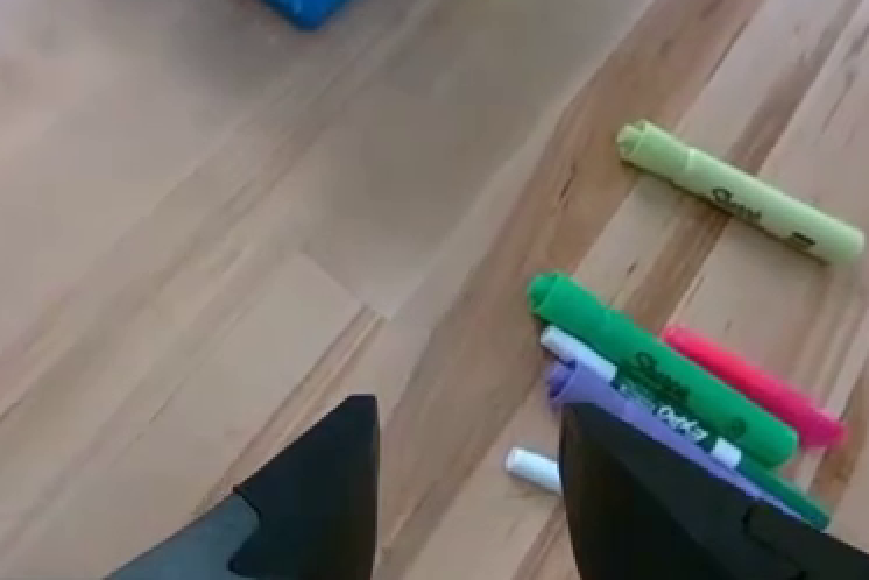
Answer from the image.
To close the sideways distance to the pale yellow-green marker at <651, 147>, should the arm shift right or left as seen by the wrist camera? Right.
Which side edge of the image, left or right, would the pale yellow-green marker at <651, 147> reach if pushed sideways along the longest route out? Left.
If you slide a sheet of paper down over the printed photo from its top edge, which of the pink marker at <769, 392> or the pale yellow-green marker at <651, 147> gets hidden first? The pale yellow-green marker.
